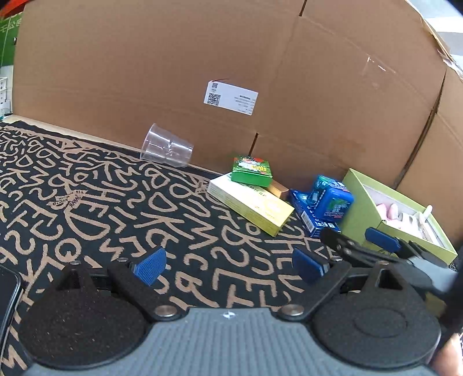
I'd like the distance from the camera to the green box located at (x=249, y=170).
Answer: ~32.4 cm
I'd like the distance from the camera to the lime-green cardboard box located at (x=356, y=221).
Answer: ~28.4 cm
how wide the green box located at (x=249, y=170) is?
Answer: ~6.1 cm
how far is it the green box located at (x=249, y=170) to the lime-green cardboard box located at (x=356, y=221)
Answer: ~18.3 cm
